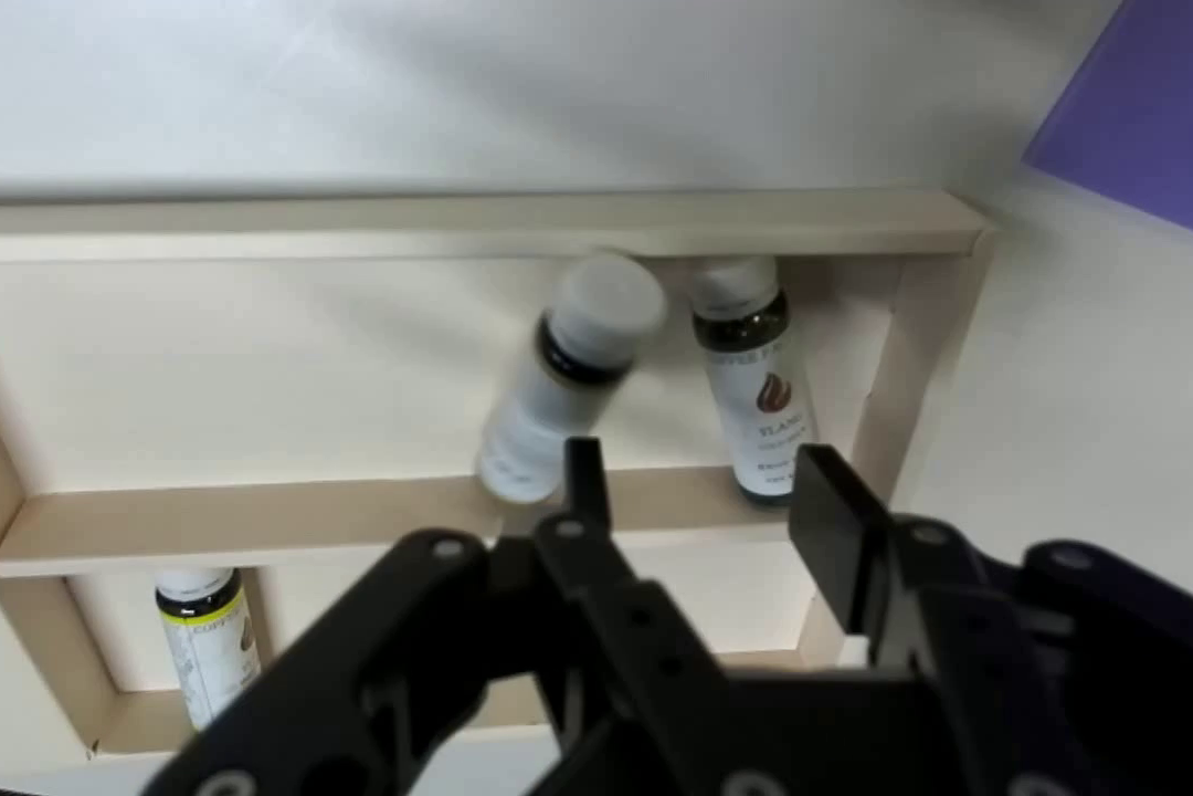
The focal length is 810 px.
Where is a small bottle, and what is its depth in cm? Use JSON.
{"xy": [746, 335], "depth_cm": 19.0}
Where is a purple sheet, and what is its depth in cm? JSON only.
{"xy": [1149, 136], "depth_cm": 20.1}
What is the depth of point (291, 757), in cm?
8.1
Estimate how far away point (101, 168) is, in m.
0.184
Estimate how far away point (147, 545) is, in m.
0.221
